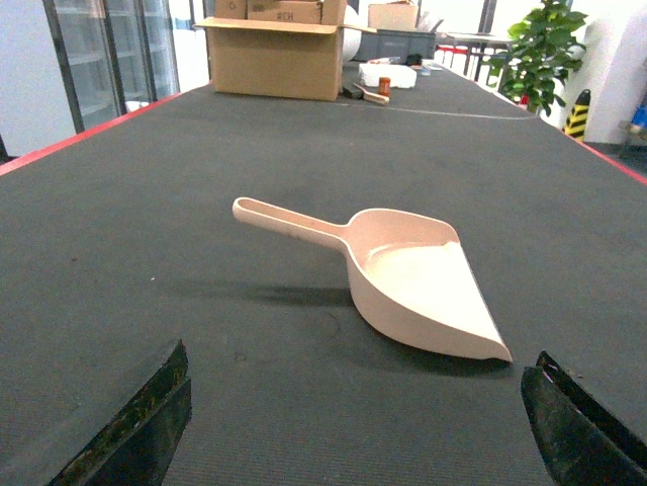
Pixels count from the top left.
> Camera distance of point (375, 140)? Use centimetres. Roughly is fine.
106 centimetres
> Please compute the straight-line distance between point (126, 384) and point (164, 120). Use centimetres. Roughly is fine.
121 centimetres
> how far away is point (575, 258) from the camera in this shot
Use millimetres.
557 millimetres
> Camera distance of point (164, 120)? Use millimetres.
1140 millimetres
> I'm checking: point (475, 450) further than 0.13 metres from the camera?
Yes
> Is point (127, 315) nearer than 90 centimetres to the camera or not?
Yes
